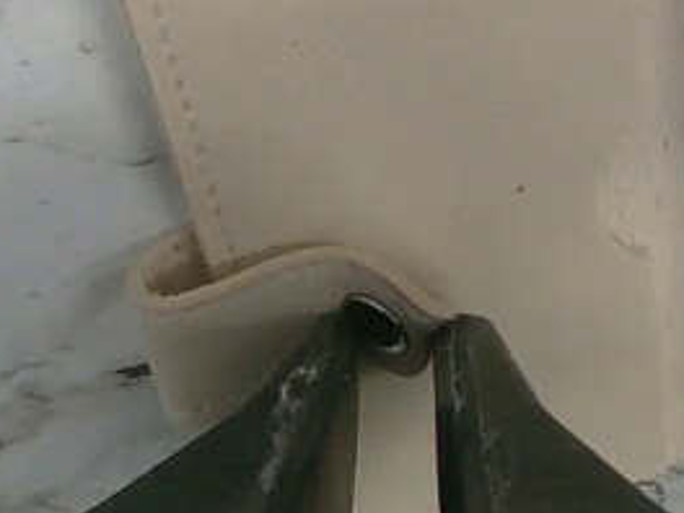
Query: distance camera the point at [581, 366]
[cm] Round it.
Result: About 16 centimeters
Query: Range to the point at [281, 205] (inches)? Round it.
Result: About 6 inches
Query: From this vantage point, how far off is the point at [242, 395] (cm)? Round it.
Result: About 15 centimeters
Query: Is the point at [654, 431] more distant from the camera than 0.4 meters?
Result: No
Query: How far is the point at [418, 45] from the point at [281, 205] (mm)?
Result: About 26 millimeters
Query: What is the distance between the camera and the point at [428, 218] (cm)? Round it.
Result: About 15 centimeters
